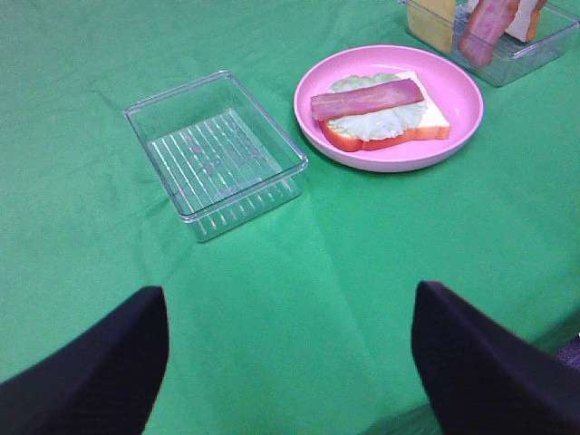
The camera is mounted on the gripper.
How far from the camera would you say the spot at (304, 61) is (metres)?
0.632 metres.

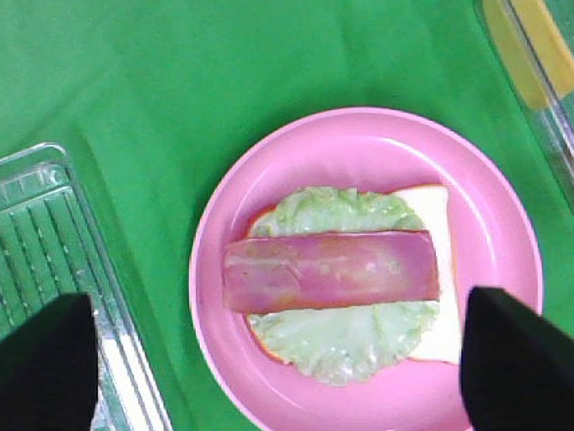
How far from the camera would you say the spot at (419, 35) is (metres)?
0.441 metres.

